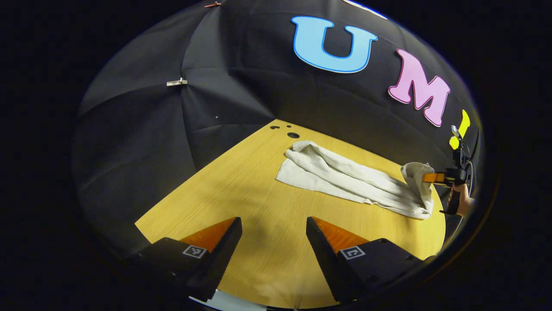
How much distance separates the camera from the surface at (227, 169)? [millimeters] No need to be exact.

369 mm.

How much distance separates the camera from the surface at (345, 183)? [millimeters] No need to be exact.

368 mm.

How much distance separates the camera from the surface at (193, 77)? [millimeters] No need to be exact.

442 mm.

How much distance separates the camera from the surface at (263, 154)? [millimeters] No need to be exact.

457 mm.

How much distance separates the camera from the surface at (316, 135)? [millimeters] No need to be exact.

643 mm.

